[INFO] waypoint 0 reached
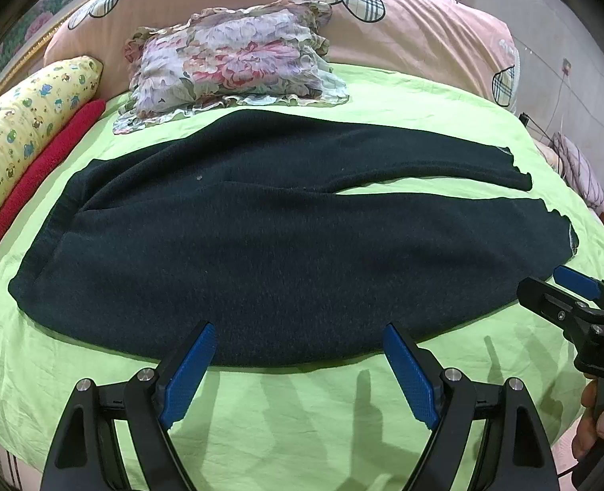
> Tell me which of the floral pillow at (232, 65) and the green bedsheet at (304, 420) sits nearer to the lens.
the green bedsheet
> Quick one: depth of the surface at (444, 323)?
5.9 inches
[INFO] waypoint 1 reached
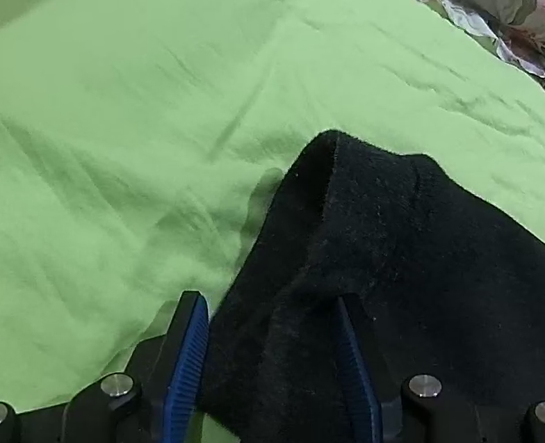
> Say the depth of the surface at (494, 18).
13.1 inches
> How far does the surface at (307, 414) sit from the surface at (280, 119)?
4.5 inches
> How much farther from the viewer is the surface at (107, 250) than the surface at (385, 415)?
1.7 inches
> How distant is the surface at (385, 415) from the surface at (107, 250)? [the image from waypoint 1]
3.4 inches
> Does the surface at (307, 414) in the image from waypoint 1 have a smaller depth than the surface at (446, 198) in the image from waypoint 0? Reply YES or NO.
YES
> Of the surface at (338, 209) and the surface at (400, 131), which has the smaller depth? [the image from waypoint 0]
the surface at (338, 209)
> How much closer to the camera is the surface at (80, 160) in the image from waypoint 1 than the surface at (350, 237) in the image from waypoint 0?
2.5 inches
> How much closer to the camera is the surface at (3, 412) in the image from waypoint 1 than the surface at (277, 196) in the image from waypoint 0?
5.4 inches
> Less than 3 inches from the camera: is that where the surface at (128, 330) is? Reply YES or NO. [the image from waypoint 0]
NO
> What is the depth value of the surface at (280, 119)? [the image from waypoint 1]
6.8 inches
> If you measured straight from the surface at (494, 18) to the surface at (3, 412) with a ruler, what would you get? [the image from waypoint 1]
17.3 inches
